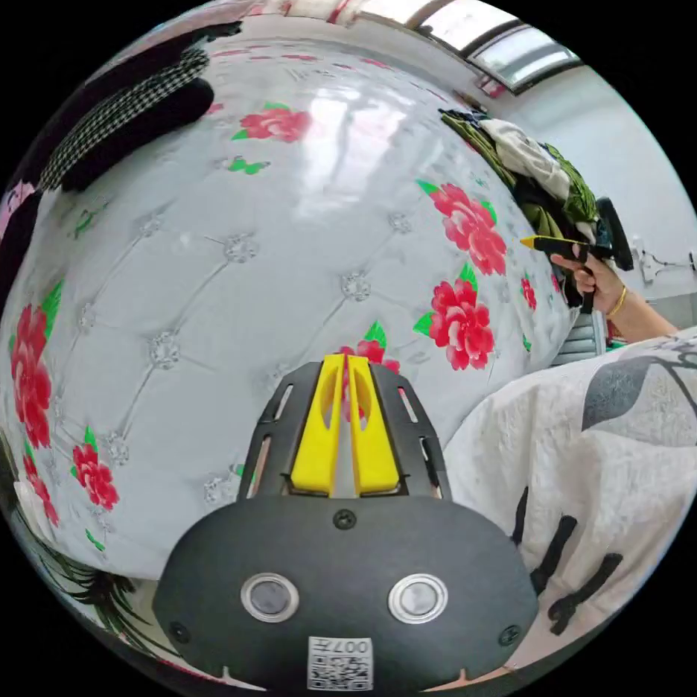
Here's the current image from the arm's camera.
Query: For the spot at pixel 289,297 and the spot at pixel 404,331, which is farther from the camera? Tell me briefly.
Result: I'd go with the spot at pixel 404,331.
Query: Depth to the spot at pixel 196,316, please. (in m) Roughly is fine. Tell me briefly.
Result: Maybe 0.17 meters.
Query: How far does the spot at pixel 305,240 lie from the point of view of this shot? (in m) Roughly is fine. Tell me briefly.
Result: Roughly 0.22 meters.
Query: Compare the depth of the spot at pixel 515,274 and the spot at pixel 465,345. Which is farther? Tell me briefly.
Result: The spot at pixel 515,274 is the farther one.
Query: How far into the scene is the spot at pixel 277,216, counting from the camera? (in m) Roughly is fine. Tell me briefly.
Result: Roughly 0.21 meters.
